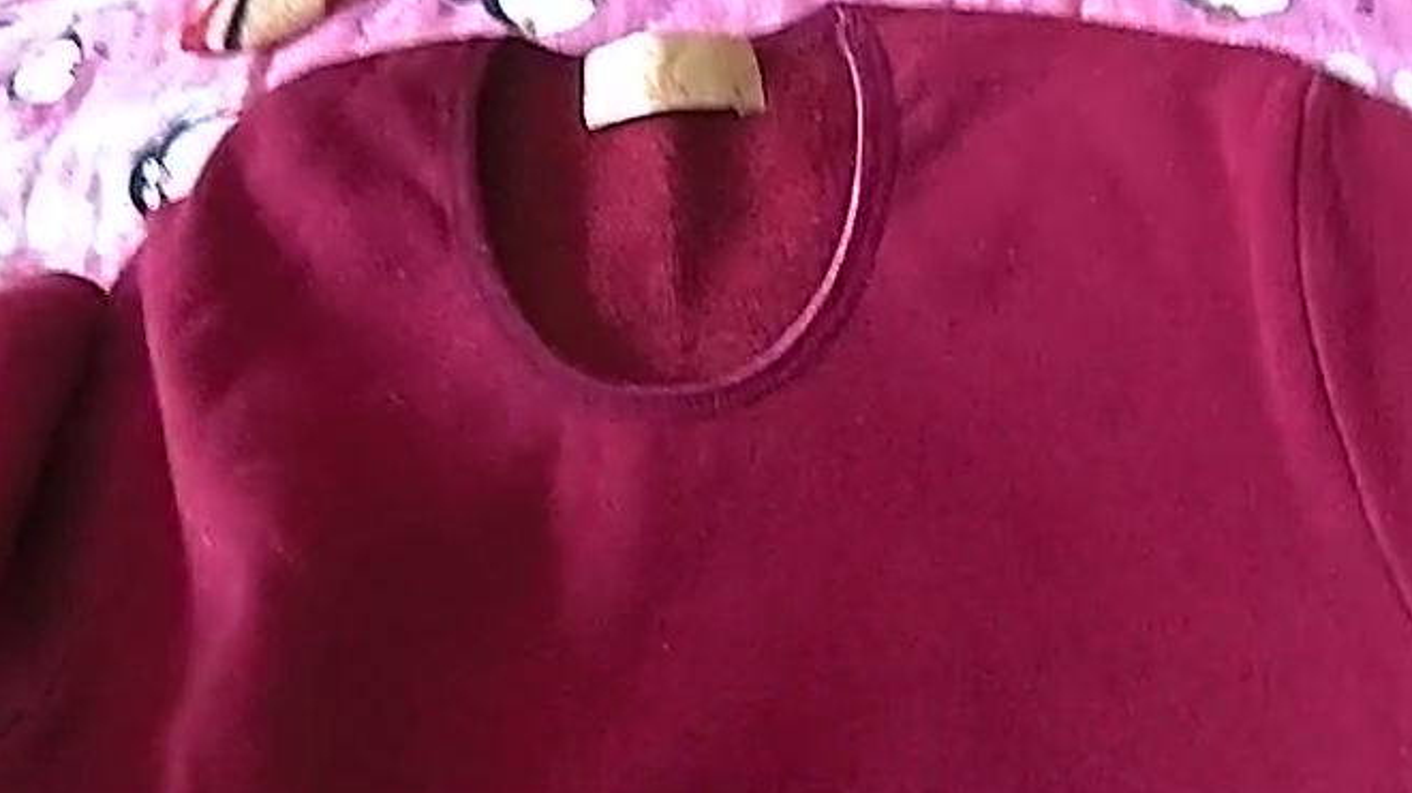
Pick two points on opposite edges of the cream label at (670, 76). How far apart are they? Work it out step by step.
Real size ≈ 4.6 cm
Edge pixels: (580, 85), (759, 68)
Size in the image = √((759 − 580)² + (85 − 68)²) = 180 px
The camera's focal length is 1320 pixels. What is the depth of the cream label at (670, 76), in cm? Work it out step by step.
Depth = focal length × real size / size in the image = 1320 × 4.6 / 180 = 33.7 cm
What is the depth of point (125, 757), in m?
0.277
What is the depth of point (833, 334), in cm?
29.7
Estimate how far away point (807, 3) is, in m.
0.330
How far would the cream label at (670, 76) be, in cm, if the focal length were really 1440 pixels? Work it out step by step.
Depth = focal length × real size / size in the image = 1440 × 4.6 / 180 = 36.8 cm
